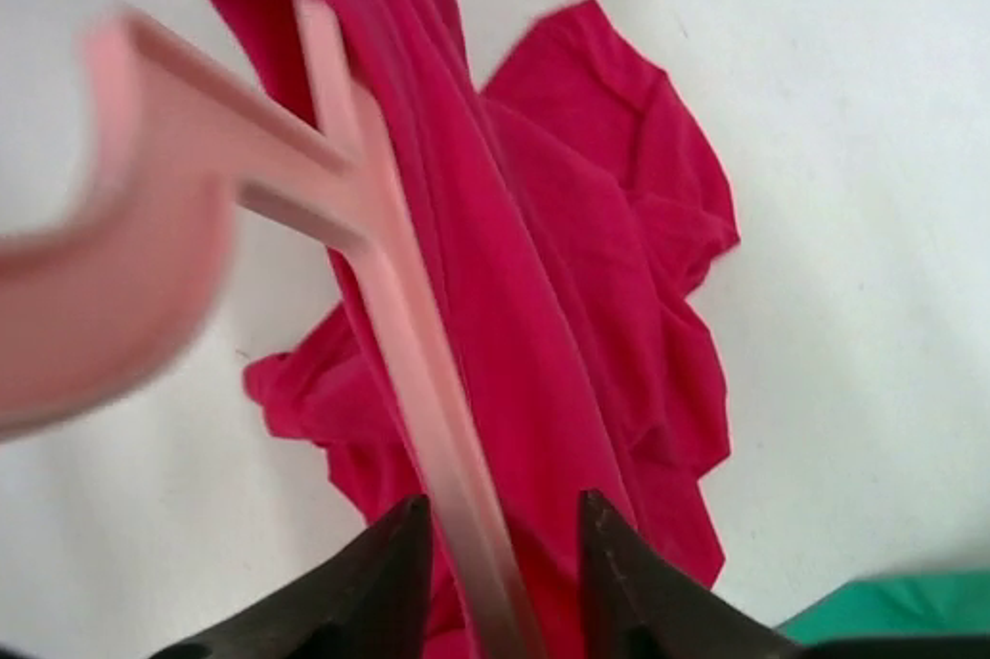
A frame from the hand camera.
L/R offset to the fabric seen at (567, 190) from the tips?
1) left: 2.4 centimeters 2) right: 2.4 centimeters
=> 2) right: 2.4 centimeters
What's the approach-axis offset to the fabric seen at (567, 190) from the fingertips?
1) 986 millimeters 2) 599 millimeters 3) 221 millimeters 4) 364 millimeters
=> 3) 221 millimeters
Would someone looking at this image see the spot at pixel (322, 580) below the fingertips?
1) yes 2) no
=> 1) yes
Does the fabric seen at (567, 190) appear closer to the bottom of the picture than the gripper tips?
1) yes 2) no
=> 2) no
